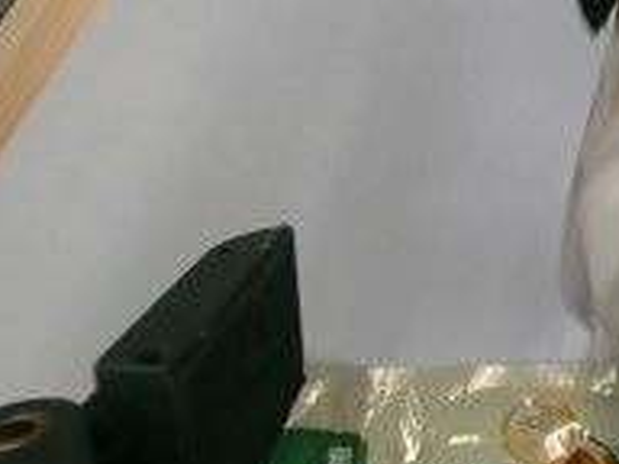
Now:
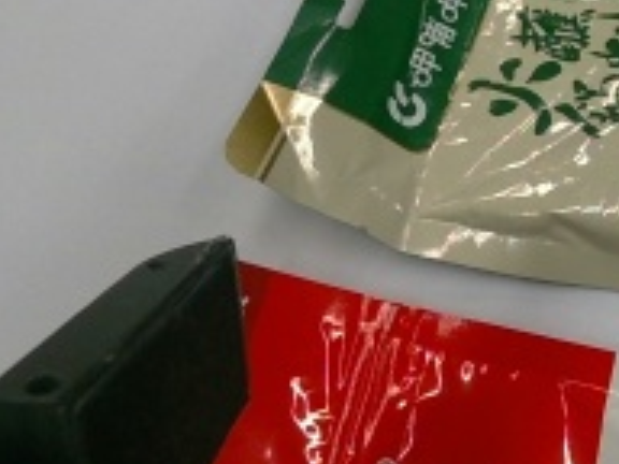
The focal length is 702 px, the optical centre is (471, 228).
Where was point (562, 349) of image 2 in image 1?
out of view
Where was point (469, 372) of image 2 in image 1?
out of view
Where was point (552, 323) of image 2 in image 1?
out of view
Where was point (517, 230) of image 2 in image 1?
out of view
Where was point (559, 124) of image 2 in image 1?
out of view
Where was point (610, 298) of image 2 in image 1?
out of view
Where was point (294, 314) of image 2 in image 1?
out of view
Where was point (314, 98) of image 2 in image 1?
out of view
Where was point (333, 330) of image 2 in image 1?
out of view
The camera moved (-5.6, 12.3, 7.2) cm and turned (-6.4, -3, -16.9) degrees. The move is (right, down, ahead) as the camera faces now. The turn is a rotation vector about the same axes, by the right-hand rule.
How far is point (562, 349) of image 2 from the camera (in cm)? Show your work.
Same point in image 1: out of view, so can't triangulate
Estimated depth ≈ 17.3 cm
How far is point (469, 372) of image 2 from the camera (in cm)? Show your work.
Same point in image 1: out of view, so can't triangulate
Estimated depth ≈ 17.3 cm
